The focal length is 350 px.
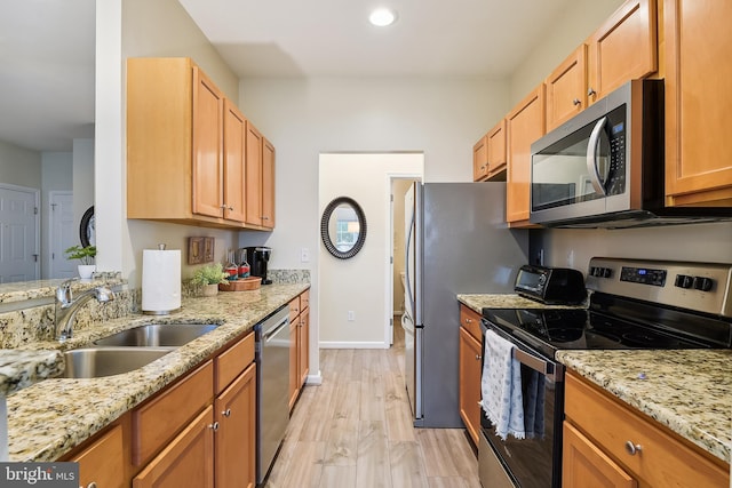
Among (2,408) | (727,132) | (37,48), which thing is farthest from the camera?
(37,48)

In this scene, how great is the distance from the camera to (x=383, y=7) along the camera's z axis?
2.15m

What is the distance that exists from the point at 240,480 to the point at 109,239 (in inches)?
48.1

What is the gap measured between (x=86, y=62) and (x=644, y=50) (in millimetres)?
3167

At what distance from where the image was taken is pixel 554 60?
2334mm

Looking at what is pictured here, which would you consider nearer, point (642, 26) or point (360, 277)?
point (642, 26)

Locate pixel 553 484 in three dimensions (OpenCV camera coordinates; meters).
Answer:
(0.61, 0.78, 1.13)

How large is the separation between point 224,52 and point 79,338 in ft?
7.61

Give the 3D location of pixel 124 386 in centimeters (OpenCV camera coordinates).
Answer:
(-56, 33, 81)

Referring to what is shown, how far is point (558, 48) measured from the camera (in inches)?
89.7

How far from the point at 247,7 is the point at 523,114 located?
182cm

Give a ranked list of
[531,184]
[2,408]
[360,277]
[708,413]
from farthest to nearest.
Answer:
[360,277], [531,184], [708,413], [2,408]

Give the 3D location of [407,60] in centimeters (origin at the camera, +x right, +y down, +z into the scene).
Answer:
(33, -146, 276)

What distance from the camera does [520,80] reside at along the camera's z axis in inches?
112

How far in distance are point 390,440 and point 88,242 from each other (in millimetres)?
2245

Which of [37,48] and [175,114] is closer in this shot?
[175,114]

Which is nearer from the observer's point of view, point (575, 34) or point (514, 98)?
point (575, 34)

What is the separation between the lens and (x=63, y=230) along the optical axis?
10.8 feet

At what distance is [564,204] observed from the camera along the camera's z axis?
1570mm

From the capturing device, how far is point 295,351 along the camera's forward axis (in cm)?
252

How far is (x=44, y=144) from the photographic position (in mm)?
3320

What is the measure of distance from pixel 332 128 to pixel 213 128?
1327 millimetres

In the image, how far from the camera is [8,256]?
9.54ft
